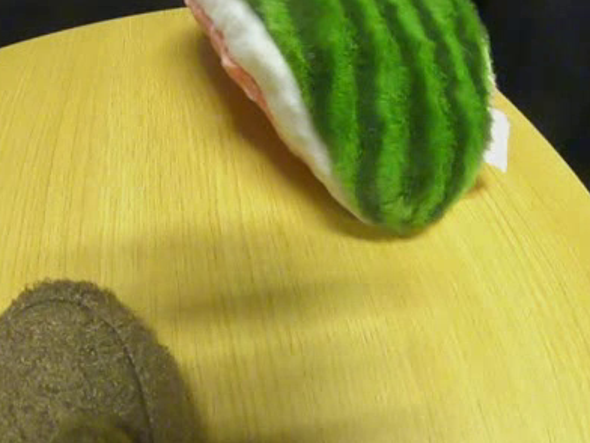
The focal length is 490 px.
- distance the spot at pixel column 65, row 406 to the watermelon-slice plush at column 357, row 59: 19 centimeters.
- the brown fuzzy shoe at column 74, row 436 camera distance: 10 centimeters.
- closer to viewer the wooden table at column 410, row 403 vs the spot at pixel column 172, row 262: The wooden table at column 410, row 403.
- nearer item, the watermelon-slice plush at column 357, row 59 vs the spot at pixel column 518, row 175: The watermelon-slice plush at column 357, row 59.
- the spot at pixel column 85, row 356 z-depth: 12 centimeters.
